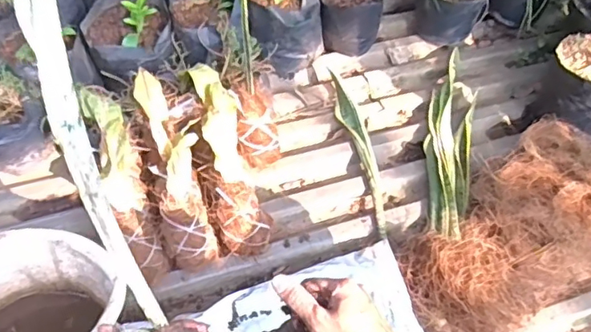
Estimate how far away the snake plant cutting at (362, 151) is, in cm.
101.8
